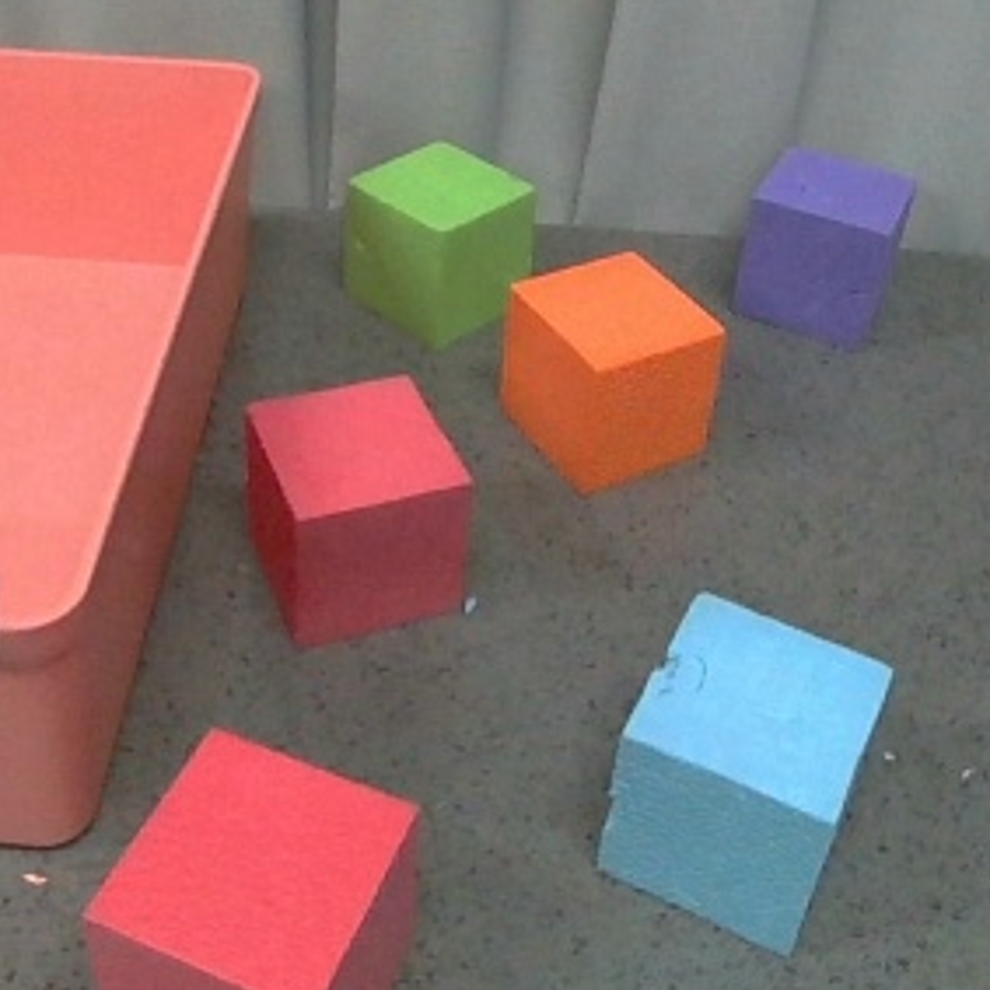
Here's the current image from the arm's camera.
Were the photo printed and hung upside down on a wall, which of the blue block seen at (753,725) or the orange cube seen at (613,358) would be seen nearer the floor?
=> The orange cube.
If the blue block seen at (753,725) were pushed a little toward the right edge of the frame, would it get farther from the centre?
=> Yes.
